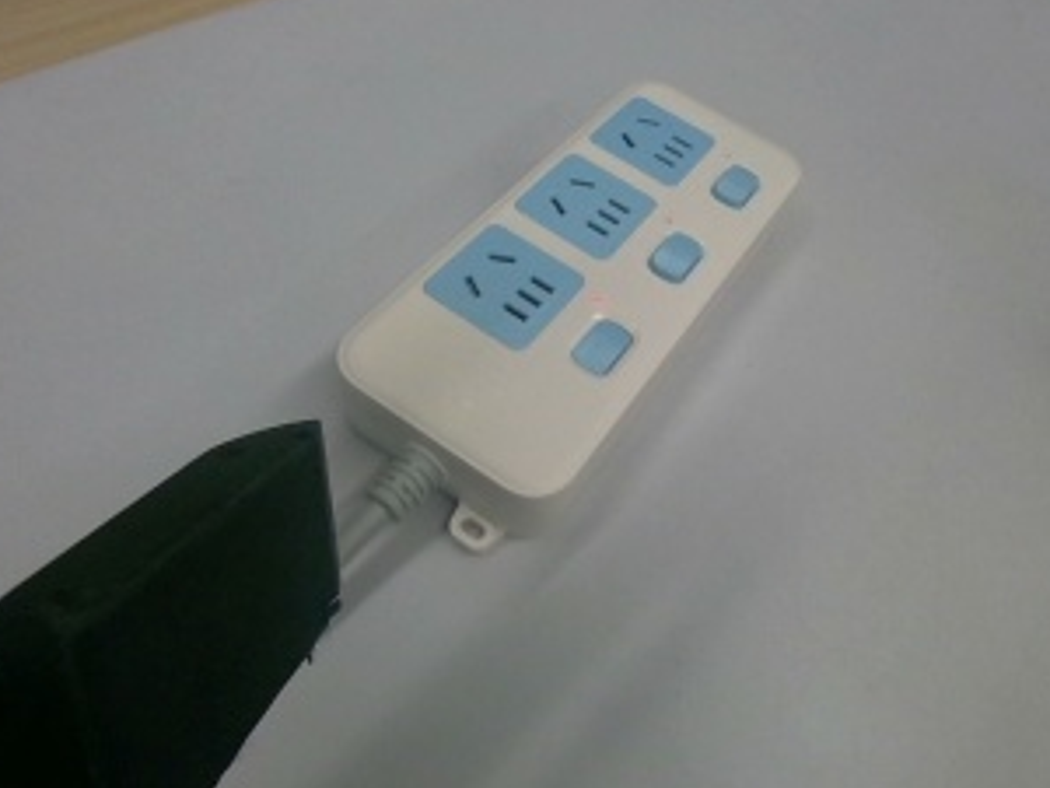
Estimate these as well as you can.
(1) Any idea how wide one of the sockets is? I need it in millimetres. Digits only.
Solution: 33
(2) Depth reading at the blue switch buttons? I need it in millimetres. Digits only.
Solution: 229
